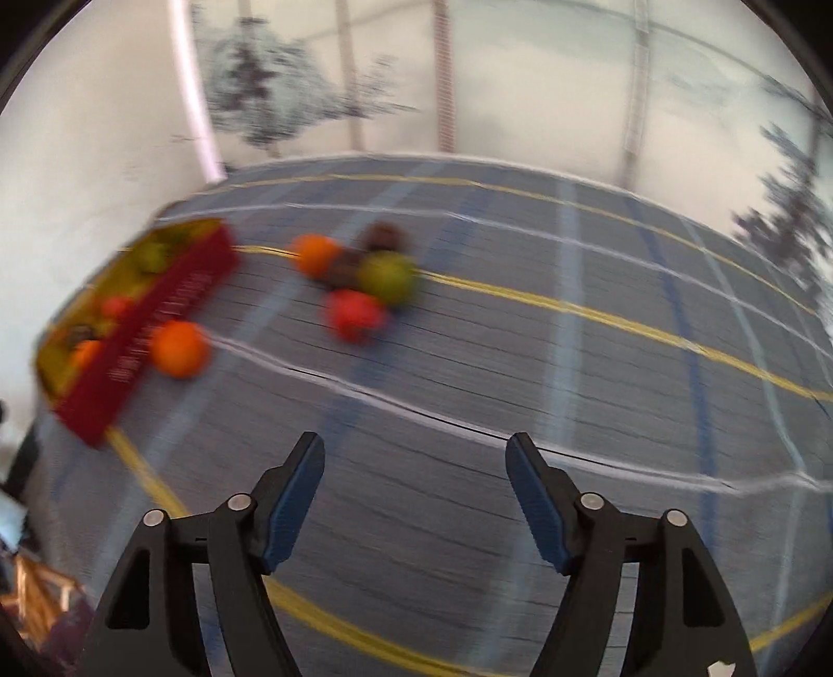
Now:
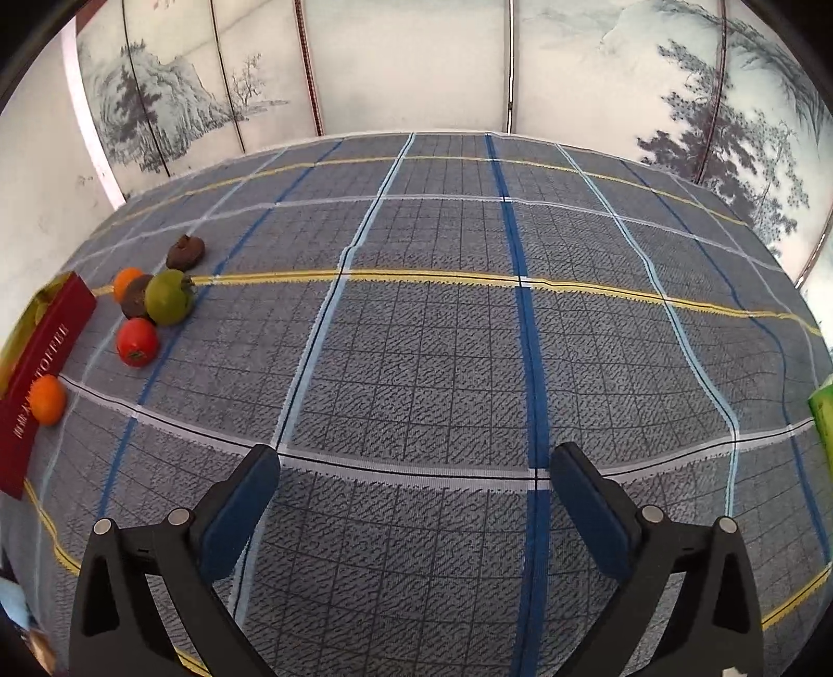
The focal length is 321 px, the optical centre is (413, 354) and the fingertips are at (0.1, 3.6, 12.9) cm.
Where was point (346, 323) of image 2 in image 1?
[581, 351]
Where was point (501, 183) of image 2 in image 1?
[654, 251]
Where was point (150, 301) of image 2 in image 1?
[388, 279]
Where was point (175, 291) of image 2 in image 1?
[408, 277]
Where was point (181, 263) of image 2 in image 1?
[391, 248]
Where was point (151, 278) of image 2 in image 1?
[364, 254]
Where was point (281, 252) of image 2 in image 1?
[498, 268]
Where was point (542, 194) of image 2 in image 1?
[685, 269]
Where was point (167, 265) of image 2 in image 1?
[369, 245]
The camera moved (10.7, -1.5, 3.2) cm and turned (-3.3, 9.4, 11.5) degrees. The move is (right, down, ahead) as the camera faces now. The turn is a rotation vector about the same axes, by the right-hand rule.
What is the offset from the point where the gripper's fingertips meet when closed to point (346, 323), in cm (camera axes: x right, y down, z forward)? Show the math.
In image 1: (581, 351)
Lens distortion: too large to triangulate
Depth ~ 16.3 cm
Right of the camera = (x - centre x) * depth / focal length = (346 - 413) * 16.3 / 321 = -3.4 cm
Down from the camera = (y - centre y) * depth / focal length = (323 - 354) * 16.3 / 321 = -1.6 cm
Offset = (right, down, depth) - fingertips = (-3.4, -1.6, 16.3) - (0.1, 3.6, 12.9) = (-3.5, -5.2, 3.4) cm
If I closed now, would that point be between the fingertips? no
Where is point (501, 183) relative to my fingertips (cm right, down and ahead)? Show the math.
In image 1: (654, 251)
Lens distortion: too large to triangulate
Depth ~ 26.1 cm
Right of the camera ~ 8.2 cm
Down from the camera ~ -15.9 cm
Offset = (right, down, depth) - fingertips = (8.2, -15.9, 26.1) - (0.1, 3.6, 12.9) = (8.1, -19.5, 13.2) cm
If I closed now, would that point be between the fingertips? no
